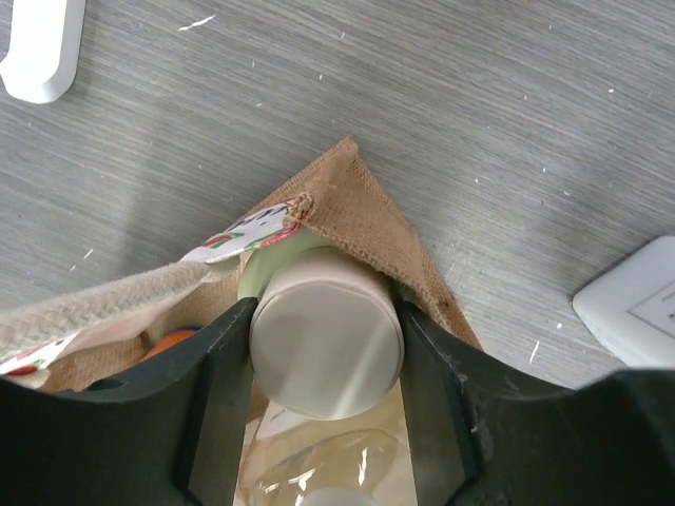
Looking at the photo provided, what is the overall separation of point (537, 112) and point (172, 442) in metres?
0.27

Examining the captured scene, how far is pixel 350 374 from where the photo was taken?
12.6 centimetres

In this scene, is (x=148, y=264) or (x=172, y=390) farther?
(x=148, y=264)

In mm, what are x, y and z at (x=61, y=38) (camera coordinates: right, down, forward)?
(-161, -131, 245)

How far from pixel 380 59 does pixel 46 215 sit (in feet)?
0.83

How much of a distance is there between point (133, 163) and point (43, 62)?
0.241 feet

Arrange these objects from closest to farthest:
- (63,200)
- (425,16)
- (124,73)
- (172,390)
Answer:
(172,390)
(425,16)
(124,73)
(63,200)

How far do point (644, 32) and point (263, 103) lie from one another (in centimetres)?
22.8

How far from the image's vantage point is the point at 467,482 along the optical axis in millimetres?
70

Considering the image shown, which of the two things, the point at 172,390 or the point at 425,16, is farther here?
the point at 425,16

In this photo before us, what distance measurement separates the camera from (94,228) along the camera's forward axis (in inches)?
11.44

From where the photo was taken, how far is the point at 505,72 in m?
0.25

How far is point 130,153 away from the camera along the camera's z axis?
27.6 cm

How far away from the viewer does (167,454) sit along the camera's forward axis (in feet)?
0.23

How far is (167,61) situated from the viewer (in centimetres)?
26.0

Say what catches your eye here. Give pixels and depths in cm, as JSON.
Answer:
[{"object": "cream-lidded jar", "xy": [327, 353], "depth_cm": 12.5}]

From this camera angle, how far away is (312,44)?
0.825ft

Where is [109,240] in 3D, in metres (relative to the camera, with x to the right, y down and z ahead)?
(-0.158, -0.012, 0.292)
